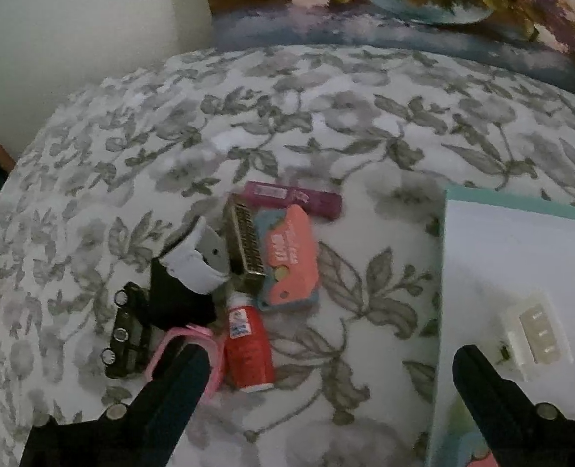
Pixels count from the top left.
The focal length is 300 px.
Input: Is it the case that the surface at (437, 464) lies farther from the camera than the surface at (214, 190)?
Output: no
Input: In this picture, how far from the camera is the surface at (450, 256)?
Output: 18.9 cm
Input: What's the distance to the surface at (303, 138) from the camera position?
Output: 27.4 cm
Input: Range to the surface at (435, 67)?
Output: 30.9 cm
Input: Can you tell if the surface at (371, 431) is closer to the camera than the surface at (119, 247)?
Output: yes
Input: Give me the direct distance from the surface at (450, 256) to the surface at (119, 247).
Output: 28.3 cm
